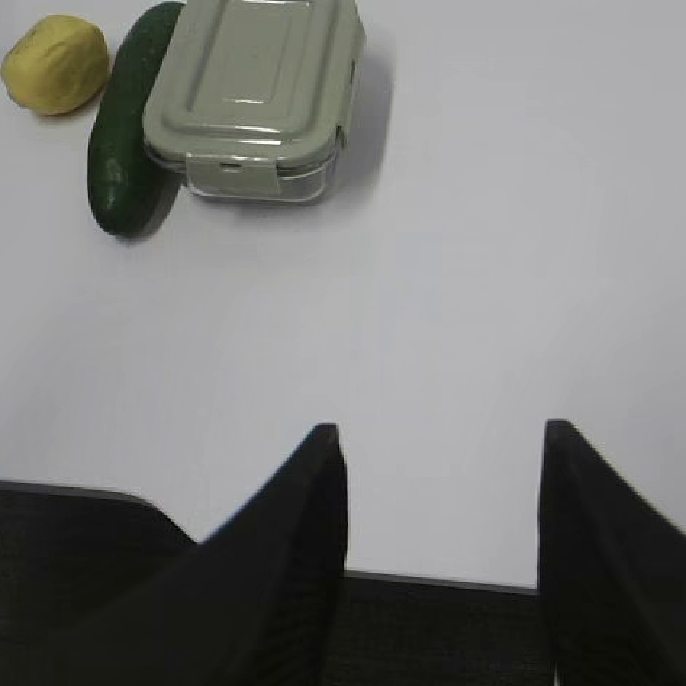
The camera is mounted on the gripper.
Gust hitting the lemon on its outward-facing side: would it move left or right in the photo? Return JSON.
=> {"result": "right"}
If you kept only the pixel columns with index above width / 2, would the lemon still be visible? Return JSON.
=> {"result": "no"}
